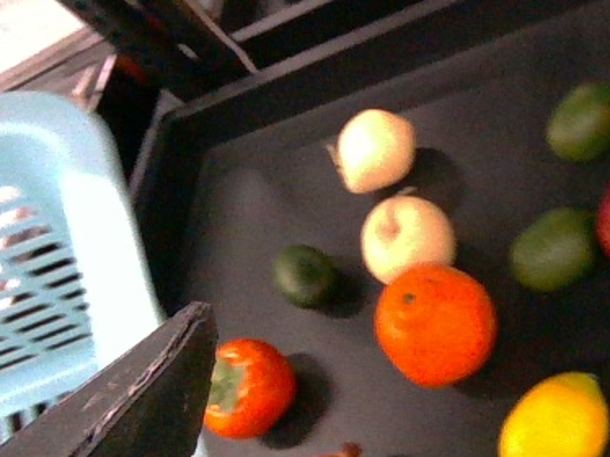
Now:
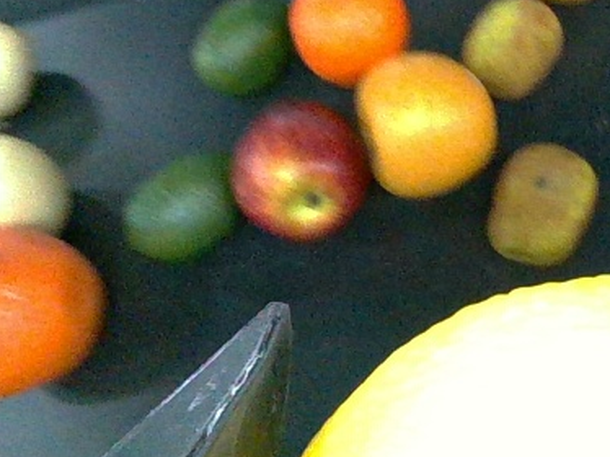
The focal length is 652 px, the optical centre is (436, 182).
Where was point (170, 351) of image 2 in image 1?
[547, 363]
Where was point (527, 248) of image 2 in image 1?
out of view
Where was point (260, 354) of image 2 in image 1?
on the gripper
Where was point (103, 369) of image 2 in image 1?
[495, 374]
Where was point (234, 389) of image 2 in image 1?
on the gripper
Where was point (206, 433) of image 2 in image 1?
on the gripper
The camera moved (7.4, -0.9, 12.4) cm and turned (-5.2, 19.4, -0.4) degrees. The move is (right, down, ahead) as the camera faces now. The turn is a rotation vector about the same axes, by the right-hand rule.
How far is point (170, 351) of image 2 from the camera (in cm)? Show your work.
In image 1: (547, 363)
Lens distortion: small
Corrected for the turn = (547, 363) rotated by (5.2, -19.4, 0.4) degrees = (323, 300)
Disparity in x = 323 - 170 = 153 px
Pixels from centre = 323 - 436 = -113 px
Depth = (focal length × move right - pixels from centre × move ahead) / disparity = (652 × 7.4 - (-113) × 12.4) / 153 = (4824.8 - (-1401.2)) / 153 = 6226 / 153 = 40.7 cm
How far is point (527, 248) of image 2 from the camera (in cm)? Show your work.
In image 1: out of view, so can't triangulate
Depth ≈ 36.8 cm
